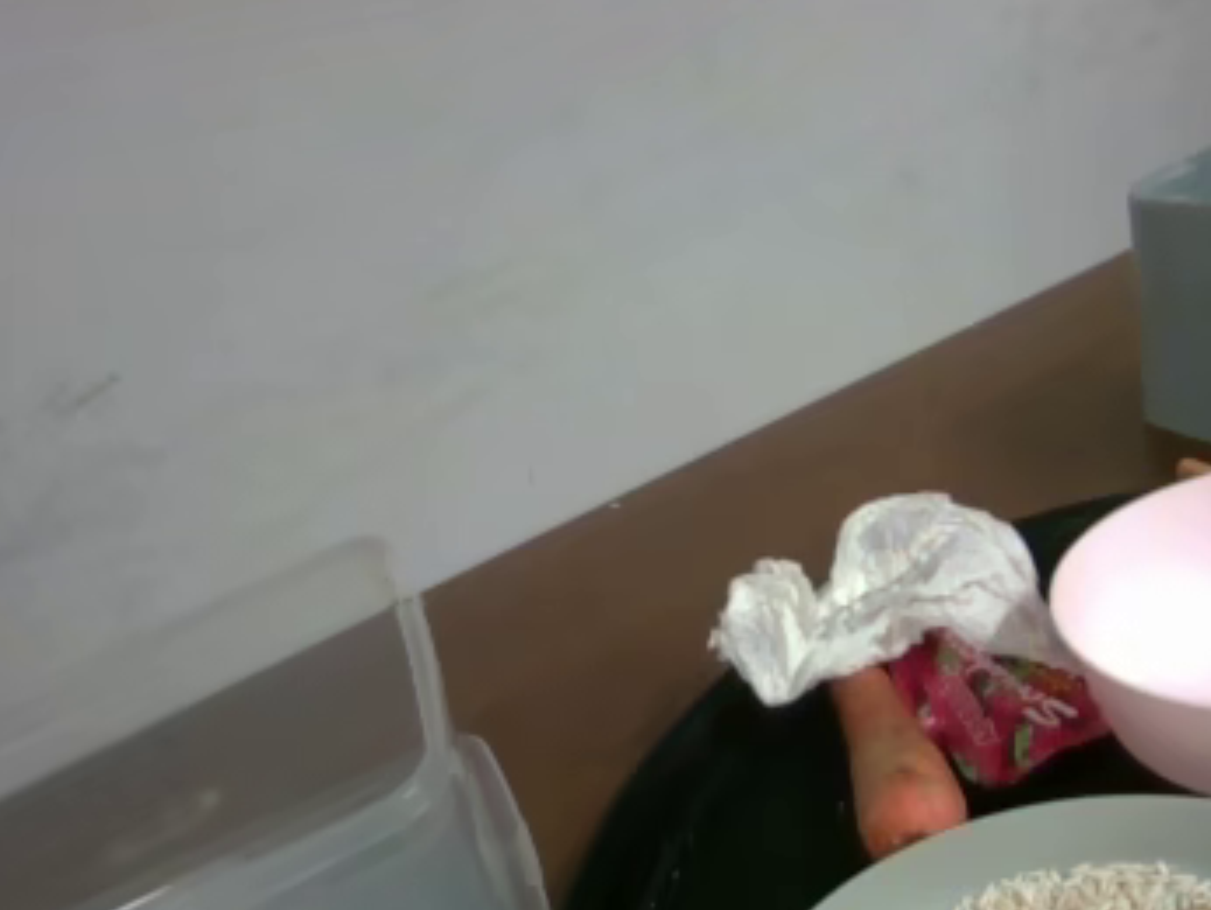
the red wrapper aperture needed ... 47 mm.
